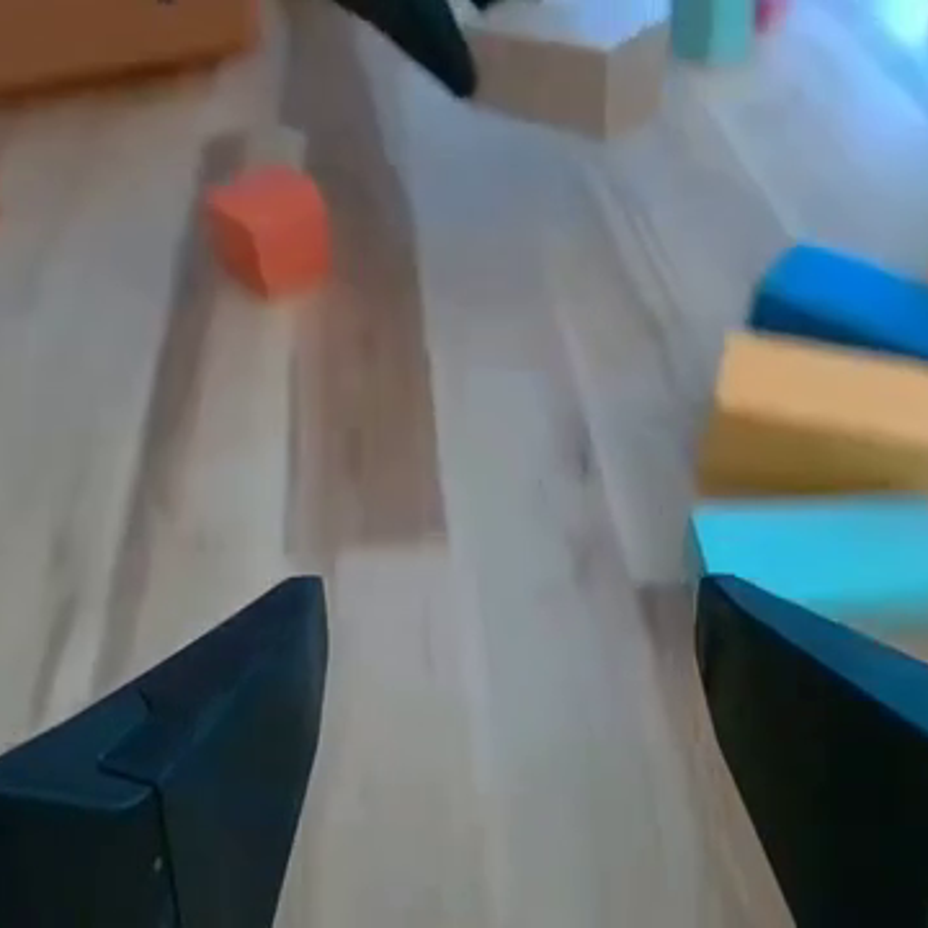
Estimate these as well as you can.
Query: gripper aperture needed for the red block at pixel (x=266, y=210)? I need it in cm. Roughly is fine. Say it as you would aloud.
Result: Four centimetres.
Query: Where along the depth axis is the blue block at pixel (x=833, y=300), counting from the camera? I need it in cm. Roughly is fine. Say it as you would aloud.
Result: Twenty-three centimetres.
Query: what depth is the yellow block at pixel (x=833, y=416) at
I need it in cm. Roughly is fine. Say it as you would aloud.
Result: Twenty centimetres.
